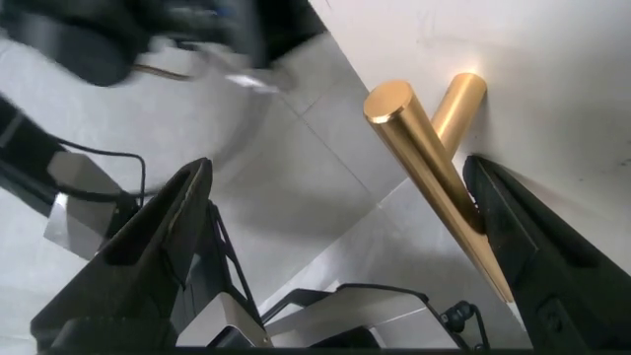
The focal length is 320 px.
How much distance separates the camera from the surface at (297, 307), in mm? 695 millimetres
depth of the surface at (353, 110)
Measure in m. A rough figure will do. 0.69 metres
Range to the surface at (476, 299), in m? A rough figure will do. 0.65 metres
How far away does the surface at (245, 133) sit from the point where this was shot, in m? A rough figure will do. 0.65 metres
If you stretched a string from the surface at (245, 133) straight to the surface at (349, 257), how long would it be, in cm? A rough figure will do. 49 centimetres
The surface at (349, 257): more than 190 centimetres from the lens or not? no
